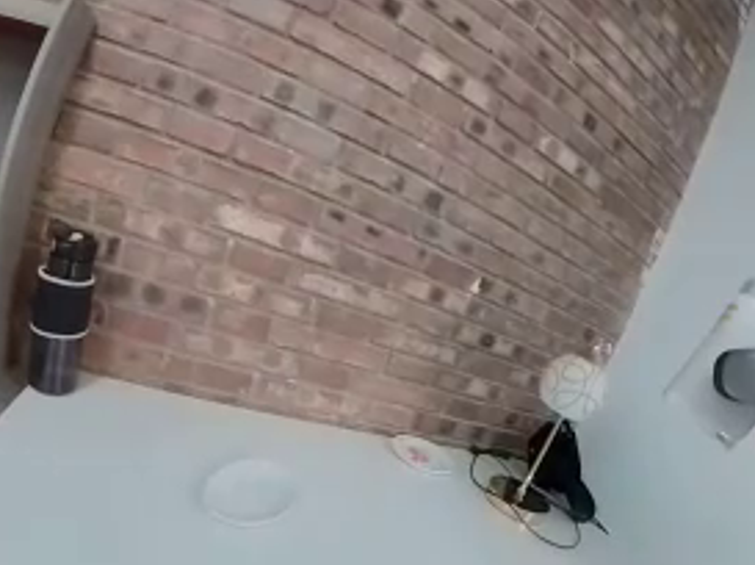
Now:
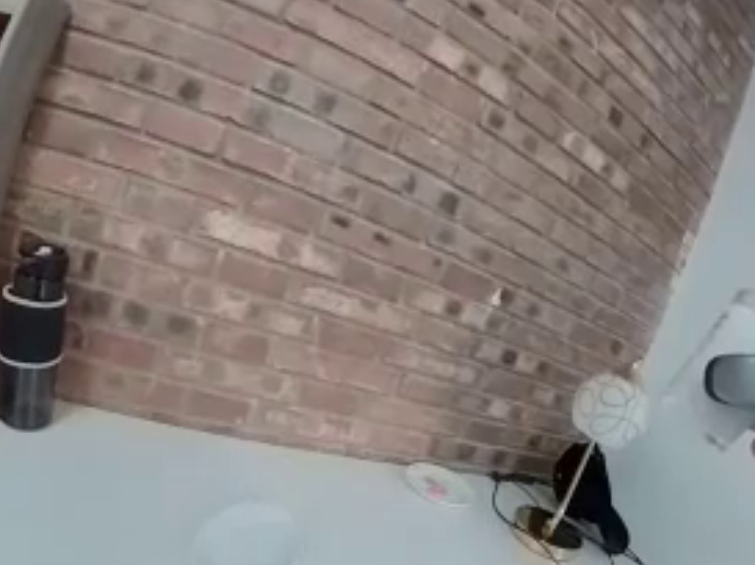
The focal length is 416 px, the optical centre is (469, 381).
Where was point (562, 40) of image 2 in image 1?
[541, 52]
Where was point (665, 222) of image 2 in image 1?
[636, 220]
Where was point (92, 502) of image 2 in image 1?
[117, 455]
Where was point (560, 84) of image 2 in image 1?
[538, 93]
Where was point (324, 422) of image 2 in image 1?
[319, 394]
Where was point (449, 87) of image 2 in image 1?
[436, 96]
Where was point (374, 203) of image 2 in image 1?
[367, 200]
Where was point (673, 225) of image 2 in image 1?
[644, 223]
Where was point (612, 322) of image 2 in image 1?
[585, 311]
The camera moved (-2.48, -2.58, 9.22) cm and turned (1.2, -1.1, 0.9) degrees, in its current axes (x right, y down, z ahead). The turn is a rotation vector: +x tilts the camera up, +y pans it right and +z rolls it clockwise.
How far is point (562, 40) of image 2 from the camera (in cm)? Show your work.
In image 1: (541, 52)
Lens distortion: too large to triangulate
Depth by eye: about 69.0 cm
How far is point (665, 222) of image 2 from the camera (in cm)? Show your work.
In image 1: (636, 220)
Lens distortion: too large to triangulate
Depth by eye: about 99.1 cm
